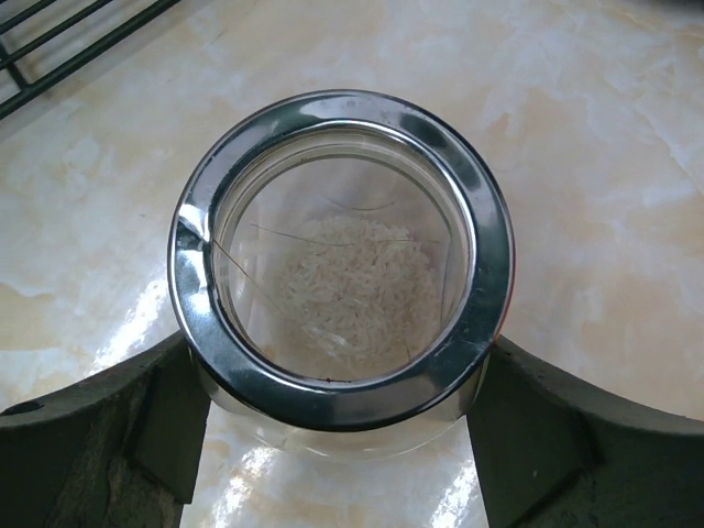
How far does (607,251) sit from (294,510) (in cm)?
17.4

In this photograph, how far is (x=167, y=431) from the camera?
101mm

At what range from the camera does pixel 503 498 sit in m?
0.105

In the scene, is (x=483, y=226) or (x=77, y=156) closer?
(x=483, y=226)

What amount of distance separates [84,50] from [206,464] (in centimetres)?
19.9

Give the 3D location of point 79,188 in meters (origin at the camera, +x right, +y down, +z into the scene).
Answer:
(-0.126, -0.036, 0.197)

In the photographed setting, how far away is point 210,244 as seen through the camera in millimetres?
90

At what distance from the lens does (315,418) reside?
0.082 meters

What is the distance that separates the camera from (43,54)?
0.201m

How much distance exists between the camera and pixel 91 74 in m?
0.205

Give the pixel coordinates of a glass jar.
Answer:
(342, 110)

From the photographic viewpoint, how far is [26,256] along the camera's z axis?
19.3 centimetres

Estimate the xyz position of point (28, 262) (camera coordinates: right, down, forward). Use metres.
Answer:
(-0.146, -0.002, 0.192)

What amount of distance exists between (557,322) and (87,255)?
0.687ft

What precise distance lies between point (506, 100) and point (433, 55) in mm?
40

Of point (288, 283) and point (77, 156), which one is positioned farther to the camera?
point (77, 156)

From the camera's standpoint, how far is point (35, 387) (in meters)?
0.184

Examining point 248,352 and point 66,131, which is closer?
point 248,352
